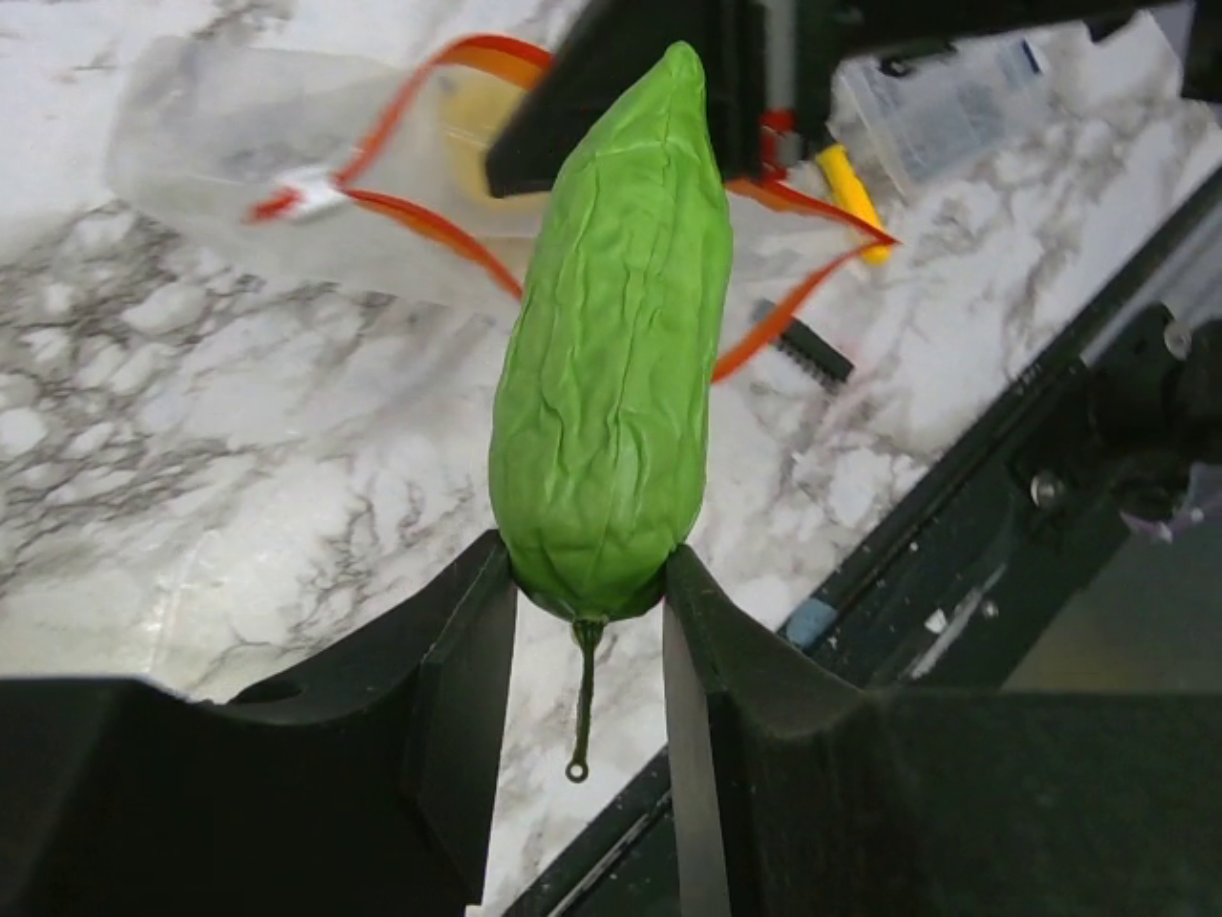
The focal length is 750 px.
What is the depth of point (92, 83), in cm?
37.8
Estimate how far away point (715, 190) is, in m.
0.15
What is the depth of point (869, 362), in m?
0.51
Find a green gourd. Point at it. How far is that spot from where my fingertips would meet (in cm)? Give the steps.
Where the fingertips would meet: pixel (584, 562), depth ≈ 14.9 cm
Green gourd: pixel (600, 411), depth ≈ 13.1 cm
Ahead = object depth − fingertip depth = 13.1 − 14.9 = -1.8 cm
Right of the fingertips ≈ 0.4 cm
Down from the fingertips ≈ -2.8 cm
Straight-line distance = √(ahead² + right² + down²) = √((-1.8)² + 0.4² + (-2.8)²) = 3.4 cm
